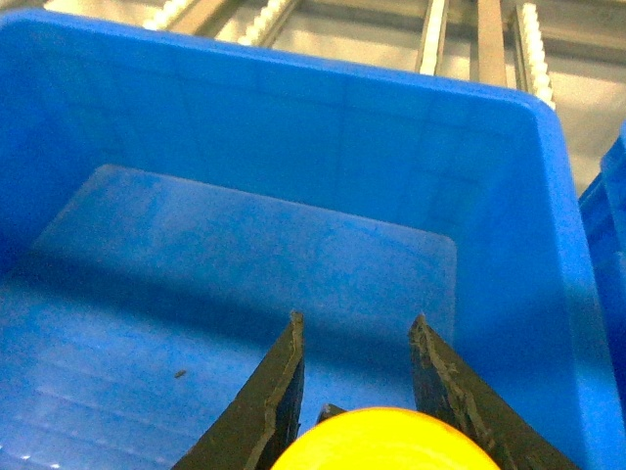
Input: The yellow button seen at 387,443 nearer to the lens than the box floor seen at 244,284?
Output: yes
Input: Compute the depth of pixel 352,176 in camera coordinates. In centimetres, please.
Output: 34.7cm
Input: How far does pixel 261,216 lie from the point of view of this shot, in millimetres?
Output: 390mm
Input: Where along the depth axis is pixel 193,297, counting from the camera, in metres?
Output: 0.346m
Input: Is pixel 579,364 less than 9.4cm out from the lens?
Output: no
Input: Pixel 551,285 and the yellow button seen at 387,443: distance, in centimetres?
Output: 16.5cm
